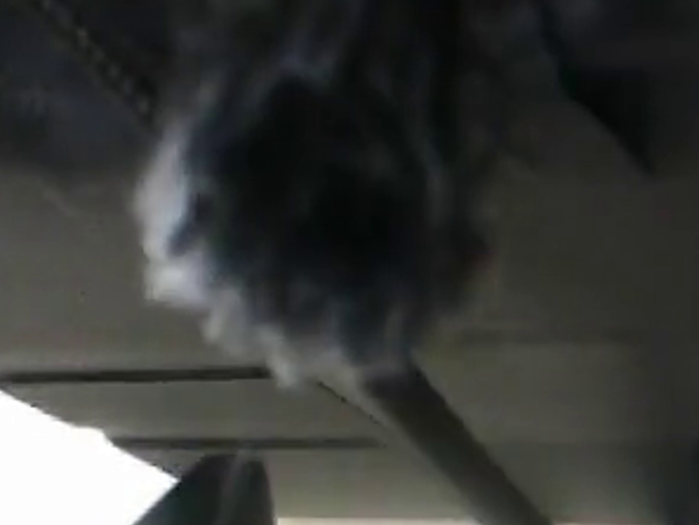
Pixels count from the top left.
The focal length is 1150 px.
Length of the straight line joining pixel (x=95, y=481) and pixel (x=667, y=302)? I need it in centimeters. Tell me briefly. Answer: The distance from pixel (x=95, y=481) to pixel (x=667, y=302) is 26.0 cm.
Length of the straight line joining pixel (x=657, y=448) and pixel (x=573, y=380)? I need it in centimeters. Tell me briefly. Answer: The distance from pixel (x=657, y=448) to pixel (x=573, y=380) is 3.5 cm.
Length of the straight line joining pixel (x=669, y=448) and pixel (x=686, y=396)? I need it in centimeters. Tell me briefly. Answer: The distance from pixel (x=669, y=448) to pixel (x=686, y=396) is 2.9 cm.
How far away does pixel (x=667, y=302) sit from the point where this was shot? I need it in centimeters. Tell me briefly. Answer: The camera sees pixel (x=667, y=302) at a depth of 14.9 cm.
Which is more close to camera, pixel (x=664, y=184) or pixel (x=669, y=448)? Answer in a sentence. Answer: When pixel (x=664, y=184) and pixel (x=669, y=448) are compared by distance to the camera, the closer is pixel (x=664, y=184).
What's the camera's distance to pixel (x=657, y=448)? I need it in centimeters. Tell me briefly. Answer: The scene depth at pixel (x=657, y=448) is 20.5 cm.
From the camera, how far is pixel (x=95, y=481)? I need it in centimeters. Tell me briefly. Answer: Pixel (x=95, y=481) has a depth from the camera of 37.1 cm.
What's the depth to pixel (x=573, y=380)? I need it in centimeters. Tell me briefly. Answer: The z-distance from the camera to pixel (x=573, y=380) is 18.1 cm.
